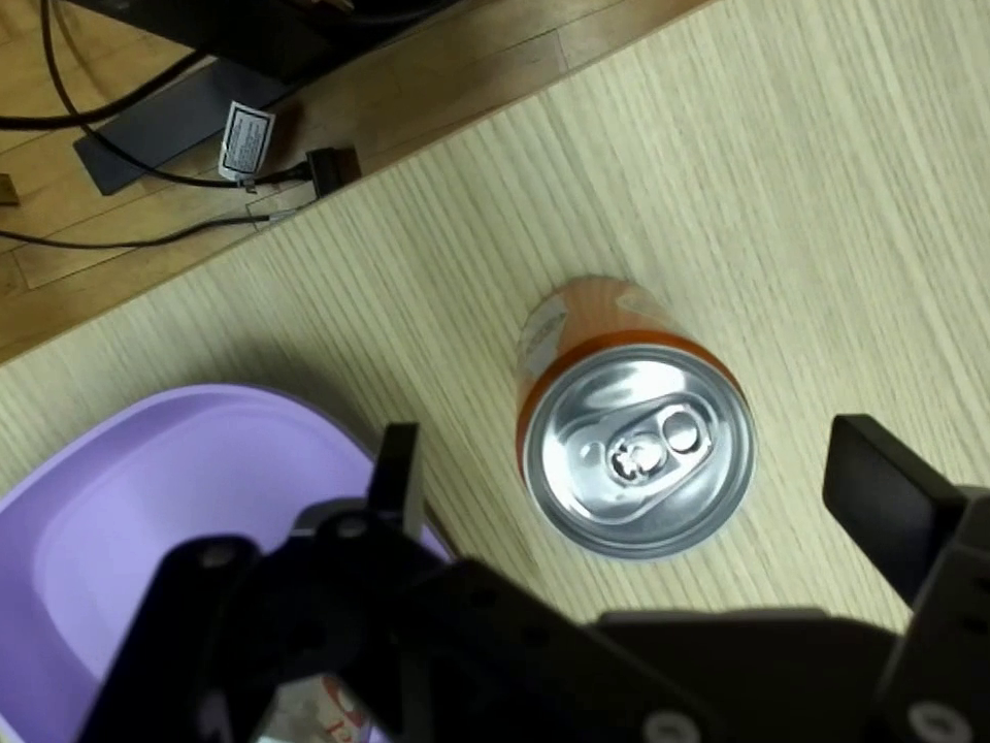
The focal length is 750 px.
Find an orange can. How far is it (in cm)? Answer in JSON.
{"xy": [634, 414], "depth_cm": 17.3}
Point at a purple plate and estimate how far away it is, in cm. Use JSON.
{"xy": [217, 457], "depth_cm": 28.9}
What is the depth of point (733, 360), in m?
0.27
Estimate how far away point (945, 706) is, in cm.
7.0
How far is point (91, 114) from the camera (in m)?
0.93
